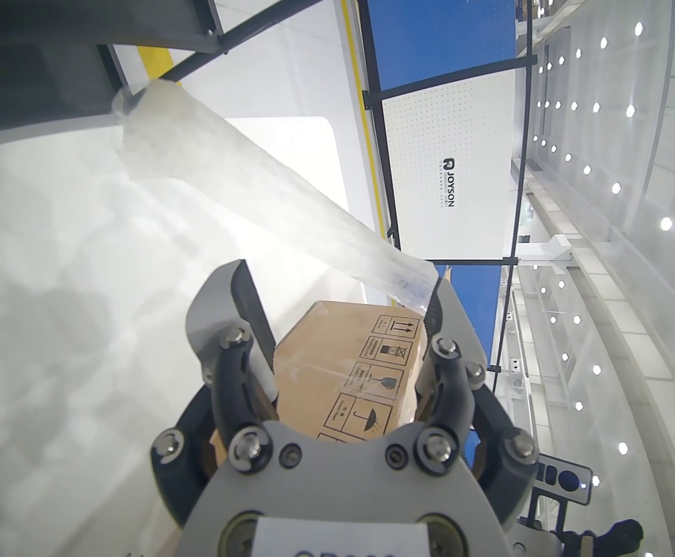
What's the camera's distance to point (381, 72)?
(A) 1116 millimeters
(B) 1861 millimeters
(B)
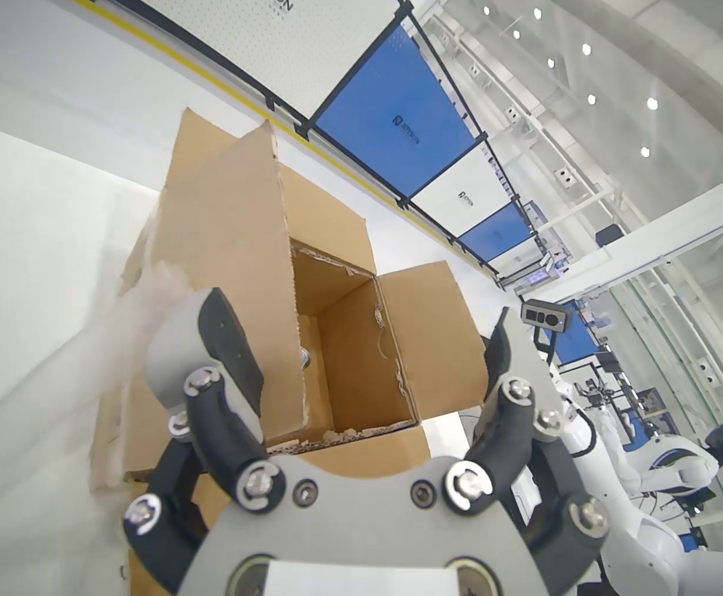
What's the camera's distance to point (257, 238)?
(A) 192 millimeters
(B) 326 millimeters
(A)
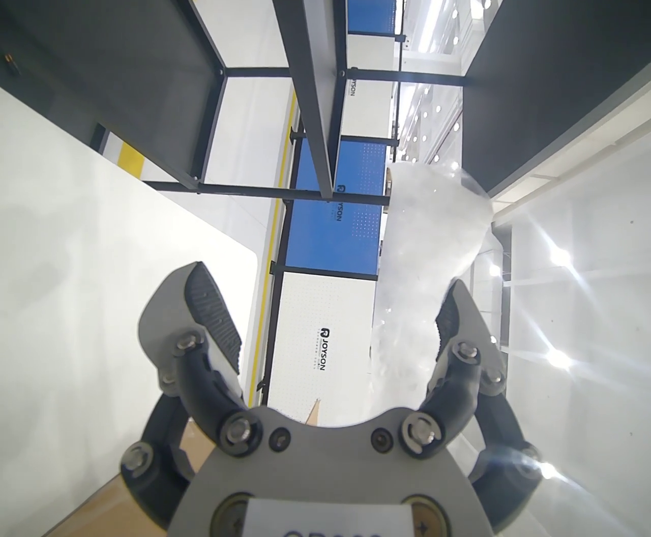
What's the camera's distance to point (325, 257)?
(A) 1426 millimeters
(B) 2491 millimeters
(B)
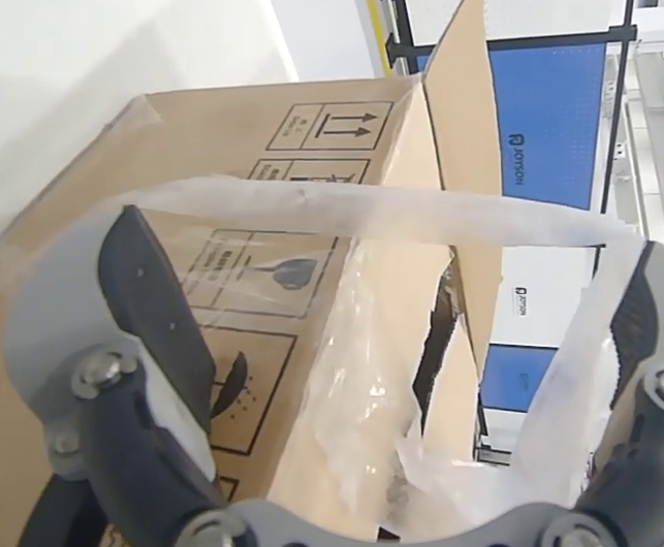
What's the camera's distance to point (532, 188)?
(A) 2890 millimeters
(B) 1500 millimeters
(A)
